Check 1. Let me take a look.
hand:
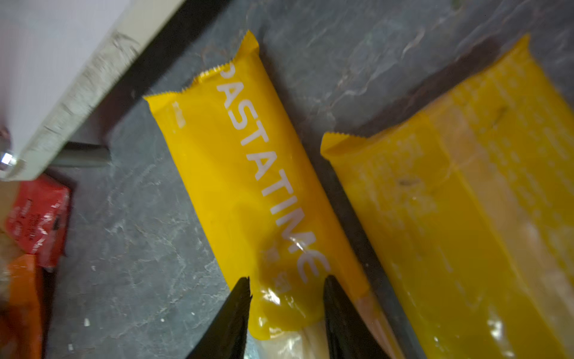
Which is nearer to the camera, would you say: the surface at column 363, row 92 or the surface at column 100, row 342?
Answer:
the surface at column 363, row 92
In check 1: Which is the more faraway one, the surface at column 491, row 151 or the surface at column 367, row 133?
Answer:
the surface at column 367, row 133
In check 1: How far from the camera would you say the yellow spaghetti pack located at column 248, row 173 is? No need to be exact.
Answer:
11 cm
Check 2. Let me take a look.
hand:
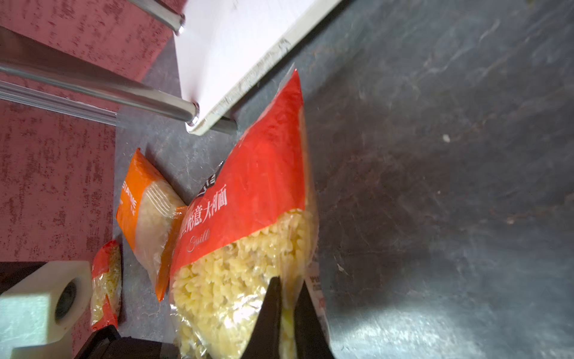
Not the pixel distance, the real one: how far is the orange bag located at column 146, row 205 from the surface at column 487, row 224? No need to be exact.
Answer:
48 cm
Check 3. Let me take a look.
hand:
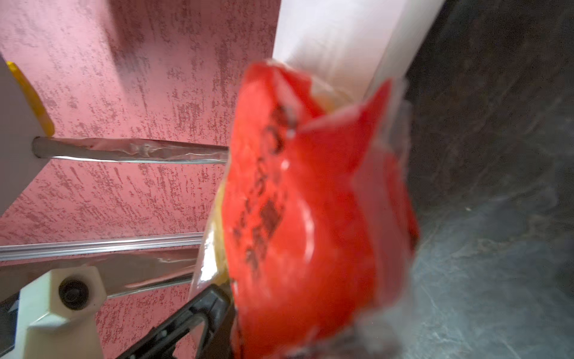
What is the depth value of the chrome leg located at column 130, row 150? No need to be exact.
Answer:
27 cm
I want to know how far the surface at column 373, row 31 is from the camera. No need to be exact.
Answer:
9 cm
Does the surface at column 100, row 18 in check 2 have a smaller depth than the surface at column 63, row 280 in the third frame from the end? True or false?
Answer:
false
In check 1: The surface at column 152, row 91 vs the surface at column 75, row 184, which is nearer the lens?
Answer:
the surface at column 152, row 91
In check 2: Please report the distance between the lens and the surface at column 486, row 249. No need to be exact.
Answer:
14 cm
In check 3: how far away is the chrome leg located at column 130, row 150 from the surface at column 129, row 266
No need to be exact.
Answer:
16 cm
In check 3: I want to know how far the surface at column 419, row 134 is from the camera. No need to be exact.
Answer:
14 cm
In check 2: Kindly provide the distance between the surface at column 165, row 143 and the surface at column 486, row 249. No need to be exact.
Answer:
53 cm
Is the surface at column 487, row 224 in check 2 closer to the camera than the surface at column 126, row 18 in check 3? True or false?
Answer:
true
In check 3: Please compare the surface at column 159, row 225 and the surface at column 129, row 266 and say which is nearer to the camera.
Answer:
the surface at column 129, row 266
